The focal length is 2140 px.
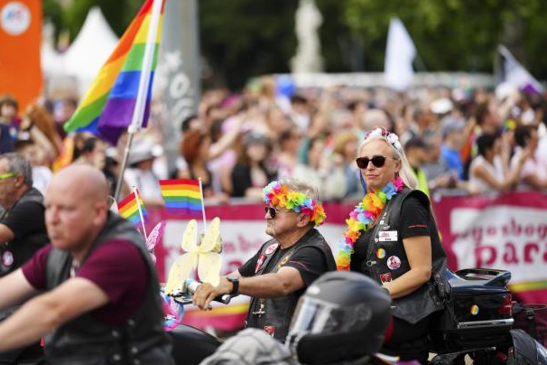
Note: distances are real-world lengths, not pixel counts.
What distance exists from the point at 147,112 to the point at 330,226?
19.7ft

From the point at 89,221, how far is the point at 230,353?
3.32ft

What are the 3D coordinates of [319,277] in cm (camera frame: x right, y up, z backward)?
(24, -49, -1103)

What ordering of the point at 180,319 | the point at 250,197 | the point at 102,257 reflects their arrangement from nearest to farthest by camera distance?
the point at 102,257
the point at 180,319
the point at 250,197

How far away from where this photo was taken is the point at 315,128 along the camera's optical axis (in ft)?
105

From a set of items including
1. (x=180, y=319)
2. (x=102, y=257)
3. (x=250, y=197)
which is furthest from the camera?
(x=250, y=197)

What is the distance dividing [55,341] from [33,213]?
14.3ft

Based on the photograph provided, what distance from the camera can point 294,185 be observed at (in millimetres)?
12461

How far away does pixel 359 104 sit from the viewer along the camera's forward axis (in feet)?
112

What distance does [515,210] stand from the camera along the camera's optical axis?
24.3 meters

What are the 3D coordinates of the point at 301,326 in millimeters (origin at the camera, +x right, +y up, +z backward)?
(128, -671, -9977)

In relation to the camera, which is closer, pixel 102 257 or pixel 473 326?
pixel 102 257

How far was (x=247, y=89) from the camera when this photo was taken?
59749 mm

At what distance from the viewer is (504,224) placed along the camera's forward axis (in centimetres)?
2416

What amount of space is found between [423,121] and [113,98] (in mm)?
14065

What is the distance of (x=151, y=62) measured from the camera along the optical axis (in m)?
16.9

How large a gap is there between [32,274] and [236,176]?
48.3 feet

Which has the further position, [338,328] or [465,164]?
[465,164]

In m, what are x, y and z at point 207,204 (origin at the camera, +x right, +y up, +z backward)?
(-0.70, -0.23, -22.47)

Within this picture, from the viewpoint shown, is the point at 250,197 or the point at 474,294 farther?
the point at 250,197

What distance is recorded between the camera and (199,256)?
11.1 m

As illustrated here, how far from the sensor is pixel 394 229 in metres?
12.5

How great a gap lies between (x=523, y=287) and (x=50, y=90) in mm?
25366
